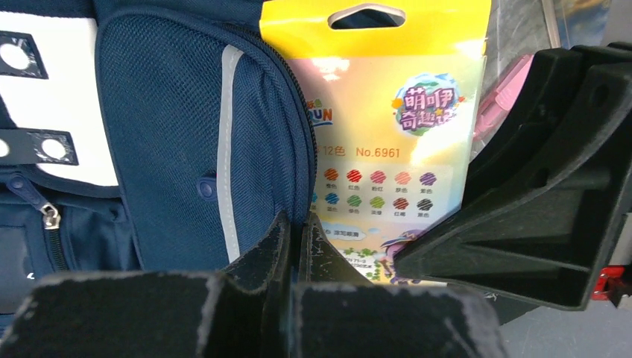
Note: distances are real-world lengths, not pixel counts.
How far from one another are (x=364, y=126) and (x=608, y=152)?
3.53 inches

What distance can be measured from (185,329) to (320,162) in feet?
0.410

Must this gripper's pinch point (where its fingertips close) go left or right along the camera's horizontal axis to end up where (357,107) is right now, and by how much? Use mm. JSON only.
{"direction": "right", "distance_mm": 24}

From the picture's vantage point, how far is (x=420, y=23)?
118 millimetres

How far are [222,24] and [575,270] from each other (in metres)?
0.189

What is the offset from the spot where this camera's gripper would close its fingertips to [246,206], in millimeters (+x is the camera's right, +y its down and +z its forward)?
(-29, -5, 15)

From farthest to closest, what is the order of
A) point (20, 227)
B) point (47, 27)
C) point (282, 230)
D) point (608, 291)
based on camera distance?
point (20, 227), point (47, 27), point (608, 291), point (282, 230)

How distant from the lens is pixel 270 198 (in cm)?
15.7

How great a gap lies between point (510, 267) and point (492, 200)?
0.039 metres

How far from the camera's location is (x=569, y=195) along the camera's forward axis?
0.428 feet

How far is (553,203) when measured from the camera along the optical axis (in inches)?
5.26

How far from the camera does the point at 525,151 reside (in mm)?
146

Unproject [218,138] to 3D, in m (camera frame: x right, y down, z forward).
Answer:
(-0.049, -0.022, 0.162)

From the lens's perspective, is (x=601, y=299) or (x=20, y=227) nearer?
(x=601, y=299)

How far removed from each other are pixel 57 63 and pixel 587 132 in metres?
0.275

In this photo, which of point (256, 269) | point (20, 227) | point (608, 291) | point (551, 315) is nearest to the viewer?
point (256, 269)

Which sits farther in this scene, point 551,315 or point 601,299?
point 551,315

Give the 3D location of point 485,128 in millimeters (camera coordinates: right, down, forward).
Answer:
(156, -48, 293)

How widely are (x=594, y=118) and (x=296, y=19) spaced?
11.3 centimetres

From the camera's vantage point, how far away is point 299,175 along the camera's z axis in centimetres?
13.3

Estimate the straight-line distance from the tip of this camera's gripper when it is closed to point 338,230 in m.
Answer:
0.026

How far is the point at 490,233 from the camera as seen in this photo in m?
0.147

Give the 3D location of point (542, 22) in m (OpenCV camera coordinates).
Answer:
(0.195, -0.136, 0.272)

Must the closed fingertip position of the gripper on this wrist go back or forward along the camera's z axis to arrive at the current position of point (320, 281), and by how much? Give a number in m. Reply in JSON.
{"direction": "back", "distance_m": 0.075}

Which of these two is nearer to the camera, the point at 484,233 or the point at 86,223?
the point at 484,233

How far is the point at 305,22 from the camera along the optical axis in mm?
126

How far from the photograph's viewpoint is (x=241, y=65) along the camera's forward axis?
0.140 m
